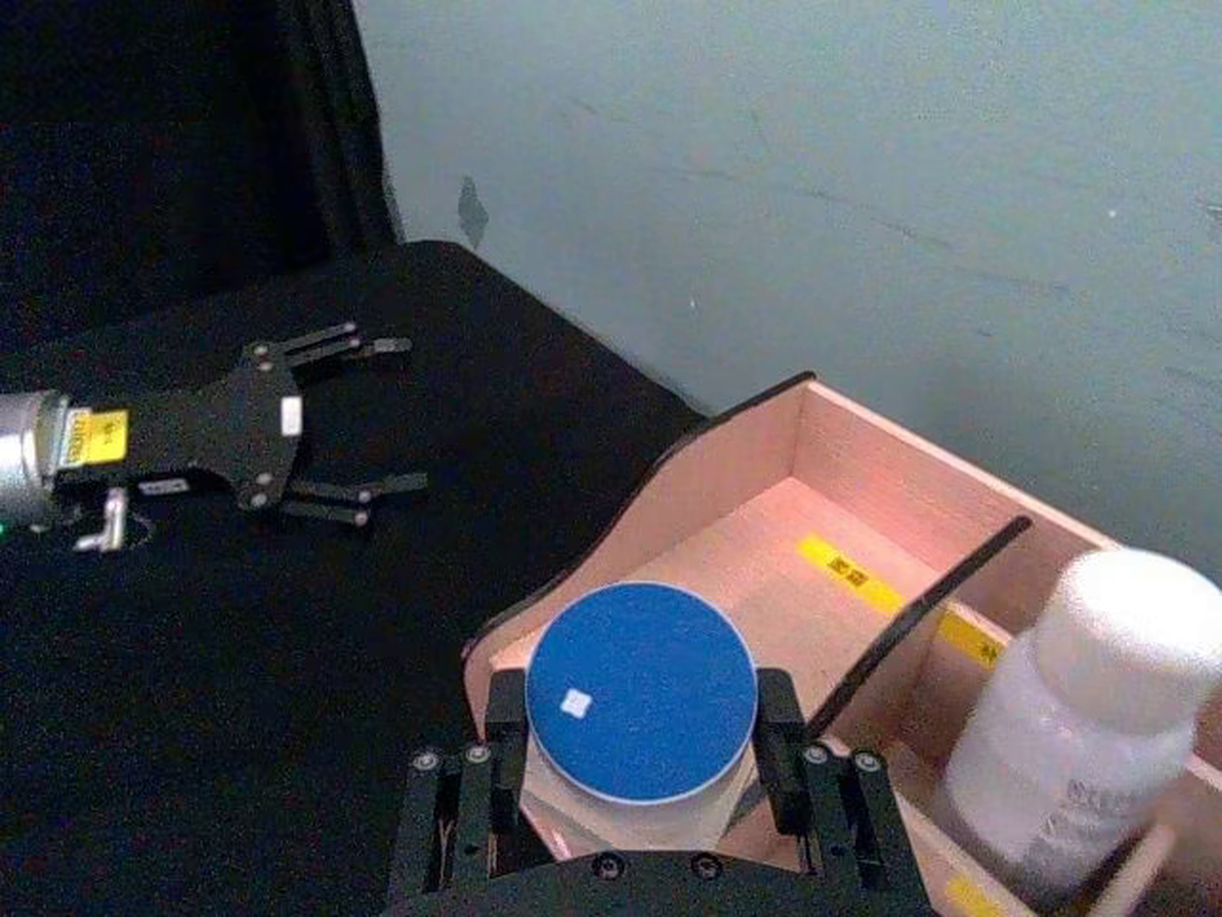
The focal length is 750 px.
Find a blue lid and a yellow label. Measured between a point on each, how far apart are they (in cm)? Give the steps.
Blue lid: at (642, 677), depth ≈ 15.2 cm
Yellow label: at (867, 587), depth ≈ 31.0 cm
Offset in the image plane ≈ 10.1 cm
Depth offset = 31.0 − 15.2 = 15.8 cm
Straight-line distance = √(offset in the image plane² + depth offset²) = √(10.1² + 15.8²) = 18.8 cm
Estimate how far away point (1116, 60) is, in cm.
26.2
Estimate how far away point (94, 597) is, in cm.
43.3
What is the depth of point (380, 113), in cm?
85.5
